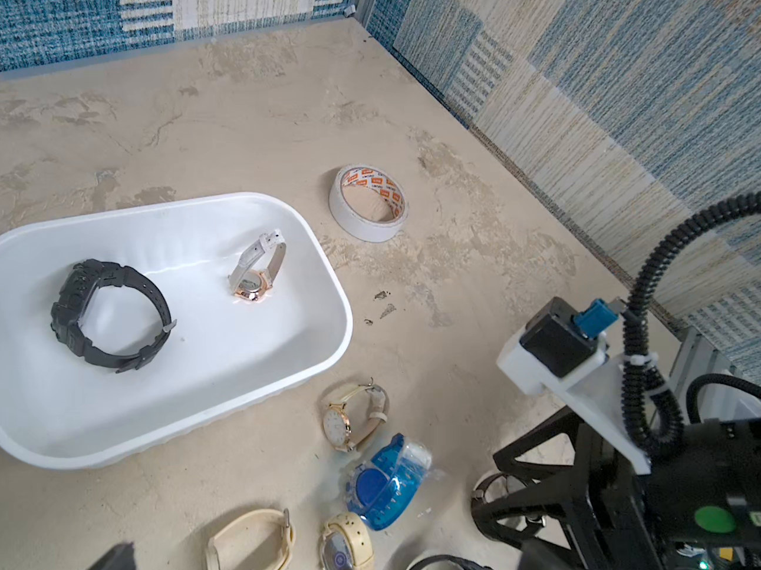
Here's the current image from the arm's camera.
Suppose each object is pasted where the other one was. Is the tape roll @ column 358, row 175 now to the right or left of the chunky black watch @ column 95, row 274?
left
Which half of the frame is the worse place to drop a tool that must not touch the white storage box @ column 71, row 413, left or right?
left
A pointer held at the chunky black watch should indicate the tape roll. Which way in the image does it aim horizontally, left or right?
right
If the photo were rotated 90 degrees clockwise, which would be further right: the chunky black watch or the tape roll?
the tape roll
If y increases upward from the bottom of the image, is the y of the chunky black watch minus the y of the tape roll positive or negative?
negative
